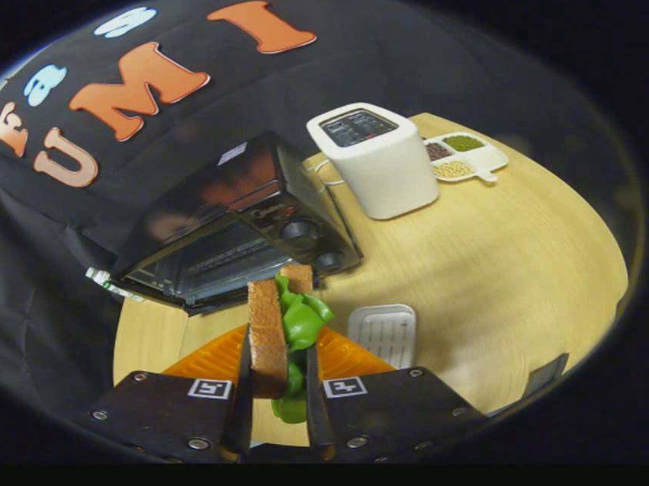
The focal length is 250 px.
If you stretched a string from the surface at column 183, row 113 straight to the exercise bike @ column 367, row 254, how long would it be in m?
No exercise bike in view, so I can't say.
Estimate the distance from the camera to the surface at column 397, row 153. Use m.
~0.271 m
Judging from the image, how far is the surface at column 200, row 120 from the surface at column 356, row 282 in m?
~0.645 m
Give a pixel on a white appliance, and its distance along the optical axis in m.
column 378, row 158, 0.273 m
Find a divided dish and give the pixel.
column 466, row 157
